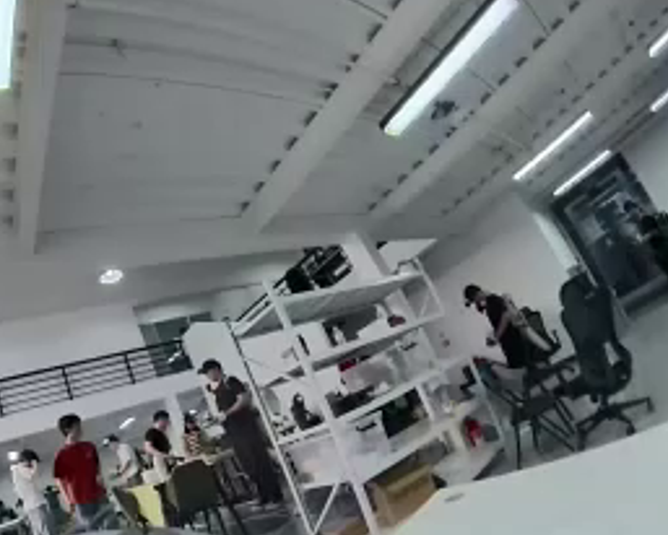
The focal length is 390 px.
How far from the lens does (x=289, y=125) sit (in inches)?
121.23

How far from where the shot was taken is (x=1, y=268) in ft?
6.336

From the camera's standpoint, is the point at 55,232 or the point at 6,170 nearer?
the point at 6,170

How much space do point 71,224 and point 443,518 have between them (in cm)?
284.7

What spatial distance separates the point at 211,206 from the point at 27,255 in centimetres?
168.9

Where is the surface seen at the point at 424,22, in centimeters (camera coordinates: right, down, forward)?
(68.7, -155.8, 259.5)

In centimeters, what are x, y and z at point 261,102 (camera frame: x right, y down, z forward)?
(-42.8, -113.7, 268.4)

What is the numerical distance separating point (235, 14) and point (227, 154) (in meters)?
1.131

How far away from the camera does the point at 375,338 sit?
10.853 ft

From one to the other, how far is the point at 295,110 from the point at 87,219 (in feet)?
5.767

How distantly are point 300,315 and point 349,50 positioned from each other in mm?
2085

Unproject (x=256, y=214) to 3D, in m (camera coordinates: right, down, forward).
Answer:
(-0.699, -0.509, 3.727)

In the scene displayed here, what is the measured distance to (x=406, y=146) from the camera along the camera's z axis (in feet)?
14.683

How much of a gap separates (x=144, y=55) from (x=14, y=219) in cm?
135.9

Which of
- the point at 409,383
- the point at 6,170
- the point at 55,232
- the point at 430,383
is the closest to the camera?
the point at 6,170

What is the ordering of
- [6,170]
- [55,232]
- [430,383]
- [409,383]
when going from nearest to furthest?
[6,170], [55,232], [409,383], [430,383]

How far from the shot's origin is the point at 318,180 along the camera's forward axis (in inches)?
160.21

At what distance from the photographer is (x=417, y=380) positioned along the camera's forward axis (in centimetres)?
334.1

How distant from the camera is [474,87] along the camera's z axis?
413.1 centimetres

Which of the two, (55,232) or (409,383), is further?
(409,383)

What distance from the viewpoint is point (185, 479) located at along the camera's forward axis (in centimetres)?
288.4

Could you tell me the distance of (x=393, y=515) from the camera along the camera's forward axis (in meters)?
2.580

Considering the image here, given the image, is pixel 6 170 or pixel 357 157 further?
pixel 357 157
